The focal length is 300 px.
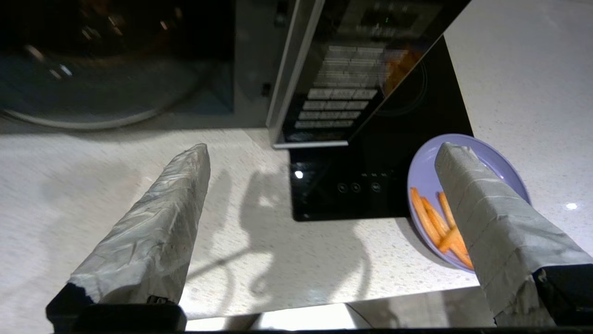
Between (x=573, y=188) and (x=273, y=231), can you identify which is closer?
(x=273, y=231)

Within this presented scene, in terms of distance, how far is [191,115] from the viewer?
34.7 centimetres

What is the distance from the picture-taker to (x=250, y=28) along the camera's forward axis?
238 millimetres

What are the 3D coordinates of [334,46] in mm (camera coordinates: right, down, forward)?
(27, -92, 226)

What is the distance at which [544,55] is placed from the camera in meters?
0.636

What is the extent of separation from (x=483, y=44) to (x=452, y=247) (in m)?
0.433

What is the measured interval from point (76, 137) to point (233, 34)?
0.789 feet

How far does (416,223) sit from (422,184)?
6.6cm

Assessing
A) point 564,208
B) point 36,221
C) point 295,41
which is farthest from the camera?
point 564,208

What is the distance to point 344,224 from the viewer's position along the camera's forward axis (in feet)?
1.293

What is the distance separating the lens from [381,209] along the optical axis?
0.410m

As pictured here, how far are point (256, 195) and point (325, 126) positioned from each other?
0.122 meters

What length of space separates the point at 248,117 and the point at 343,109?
0.123m

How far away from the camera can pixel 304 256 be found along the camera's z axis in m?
0.369

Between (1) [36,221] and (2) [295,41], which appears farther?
(1) [36,221]

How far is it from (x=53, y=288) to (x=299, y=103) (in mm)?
305

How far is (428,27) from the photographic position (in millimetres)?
219

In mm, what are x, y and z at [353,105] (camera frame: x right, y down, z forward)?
(57, -66, 308)

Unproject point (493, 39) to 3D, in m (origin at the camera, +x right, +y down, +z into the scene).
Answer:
(0.395, -0.262, 0.610)

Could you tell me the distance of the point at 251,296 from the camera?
1.113 ft

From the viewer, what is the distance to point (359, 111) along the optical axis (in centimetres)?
32.0

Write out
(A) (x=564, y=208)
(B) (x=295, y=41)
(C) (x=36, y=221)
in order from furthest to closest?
(A) (x=564, y=208), (C) (x=36, y=221), (B) (x=295, y=41)

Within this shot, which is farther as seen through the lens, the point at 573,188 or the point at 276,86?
the point at 573,188
